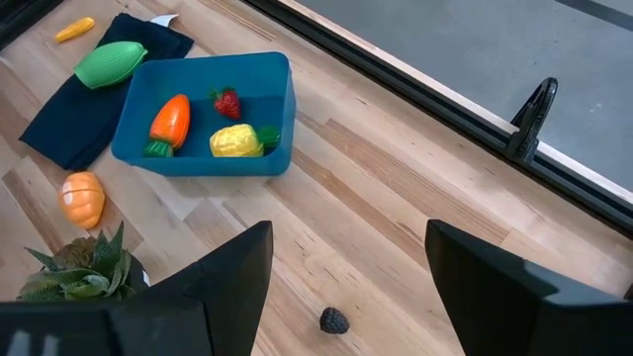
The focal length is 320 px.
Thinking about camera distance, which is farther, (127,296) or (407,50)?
(407,50)

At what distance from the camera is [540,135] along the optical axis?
1.233 m

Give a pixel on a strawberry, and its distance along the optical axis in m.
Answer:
(226, 102), 0.380 m

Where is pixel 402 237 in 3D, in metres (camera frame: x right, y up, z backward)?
(0.080, -0.060, -0.325)

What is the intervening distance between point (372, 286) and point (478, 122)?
20.5cm

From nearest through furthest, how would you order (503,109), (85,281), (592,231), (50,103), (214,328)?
(214,328) → (85,281) → (592,231) → (50,103) → (503,109)

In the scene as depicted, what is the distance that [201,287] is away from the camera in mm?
63

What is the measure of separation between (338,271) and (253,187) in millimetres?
134

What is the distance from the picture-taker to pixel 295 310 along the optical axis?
31.5cm

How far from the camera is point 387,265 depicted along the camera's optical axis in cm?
31.8

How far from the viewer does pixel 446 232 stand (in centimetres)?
9.2

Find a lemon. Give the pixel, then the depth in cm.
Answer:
(235, 141), 33.6 cm

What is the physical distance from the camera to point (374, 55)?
391 mm

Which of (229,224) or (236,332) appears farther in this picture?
(229,224)

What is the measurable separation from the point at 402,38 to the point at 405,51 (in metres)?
0.082

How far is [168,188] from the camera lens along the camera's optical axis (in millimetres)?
384

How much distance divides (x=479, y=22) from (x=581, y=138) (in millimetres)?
669

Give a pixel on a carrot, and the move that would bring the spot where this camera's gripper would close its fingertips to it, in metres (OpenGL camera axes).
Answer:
(170, 121), offset (-0.189, 0.086, -0.267)

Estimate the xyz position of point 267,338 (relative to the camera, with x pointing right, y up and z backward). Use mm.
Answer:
(-53, -155, -309)

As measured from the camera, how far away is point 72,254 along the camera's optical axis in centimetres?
26.1
